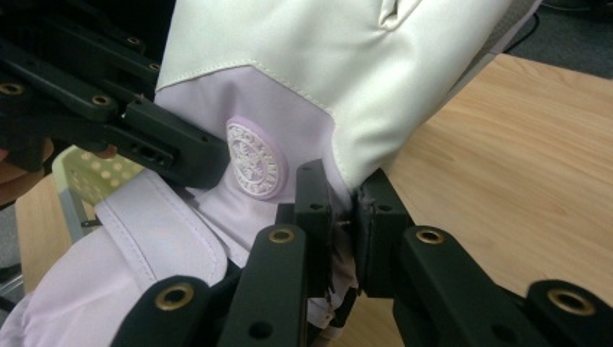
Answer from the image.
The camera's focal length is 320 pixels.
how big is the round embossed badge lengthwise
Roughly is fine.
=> 3 centimetres
